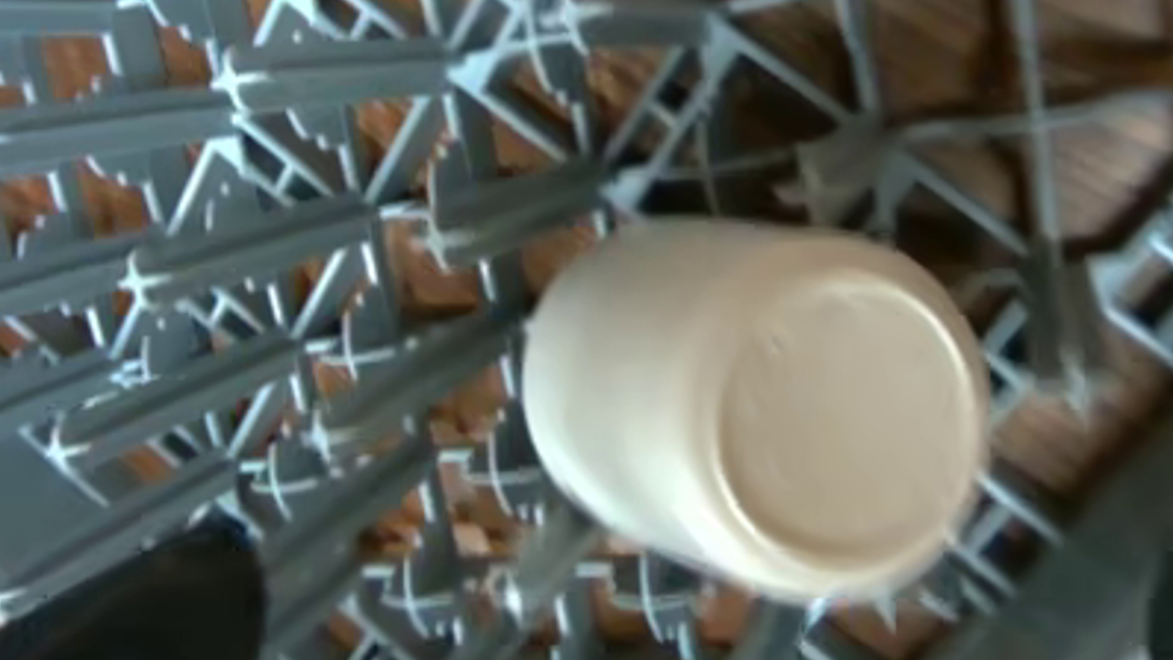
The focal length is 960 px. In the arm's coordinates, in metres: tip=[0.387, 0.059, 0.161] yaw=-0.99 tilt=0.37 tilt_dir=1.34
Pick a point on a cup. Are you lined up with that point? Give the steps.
Cup: at (753, 405)
Going straight down, the gripper lands at: (794, 394)
Error right in the picture ≈ -0.006 m
Error up in the picture ≈ -0.001 m
Picture right, in the arm's axes = (cos(yaw), sin(yaw)) = (cos(-0.99), sin(-0.99)) = (0.549, -0.836)
Picture up, in the arm's axes = (-sin(yaw), cos(yaw)) = (0.836, 0.549)
Move = error right * picture right + error up * picture up = -0.006 * (0.549, -0.836) + (-0.001) * (0.836, 0.549) = (-0.004, 0.004) m
Target = tip + move = (0.387, 0.059) + (-0.004, 0.004) = (0.383, 0.063) m
Distance to move = sqrt((-0.004)^2 + 0.004^2) = 0.006 m
Lined up (within 0.02 m)? 0.006 < 0.02, so yes
